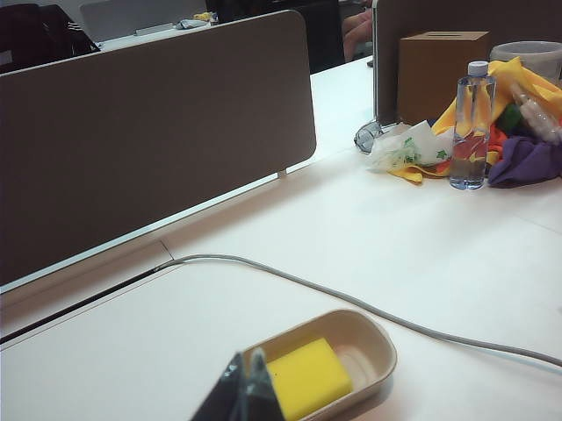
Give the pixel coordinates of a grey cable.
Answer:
(352,301)

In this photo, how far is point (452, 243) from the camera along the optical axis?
26.84 inches

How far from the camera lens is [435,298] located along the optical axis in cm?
57.7

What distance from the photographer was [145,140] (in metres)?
0.705

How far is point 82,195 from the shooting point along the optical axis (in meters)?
0.684

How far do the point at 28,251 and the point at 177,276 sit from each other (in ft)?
0.822

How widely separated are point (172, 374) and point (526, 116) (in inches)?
30.51

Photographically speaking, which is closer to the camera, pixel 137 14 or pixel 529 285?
pixel 529 285

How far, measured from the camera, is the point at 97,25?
3266 millimetres

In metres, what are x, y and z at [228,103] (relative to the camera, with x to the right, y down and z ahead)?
(-0.115, -0.209, 0.767)

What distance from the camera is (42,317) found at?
2.102 feet

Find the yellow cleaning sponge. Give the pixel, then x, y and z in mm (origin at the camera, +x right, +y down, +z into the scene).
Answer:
(307, 378), at (22, 190, 454)

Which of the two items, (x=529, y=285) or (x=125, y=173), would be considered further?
(x=125, y=173)

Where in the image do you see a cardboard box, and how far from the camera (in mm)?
(439,71), 922 mm

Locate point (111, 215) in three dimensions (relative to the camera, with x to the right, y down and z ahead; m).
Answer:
(-0.321, 0.007, 0.729)

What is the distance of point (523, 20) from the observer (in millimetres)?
1039

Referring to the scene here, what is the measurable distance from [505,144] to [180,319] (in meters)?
0.675

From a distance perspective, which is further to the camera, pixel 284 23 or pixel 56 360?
pixel 284 23

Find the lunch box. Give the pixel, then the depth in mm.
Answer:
(379, 346), 478 mm

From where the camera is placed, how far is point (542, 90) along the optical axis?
764mm

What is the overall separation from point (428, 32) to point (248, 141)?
518mm
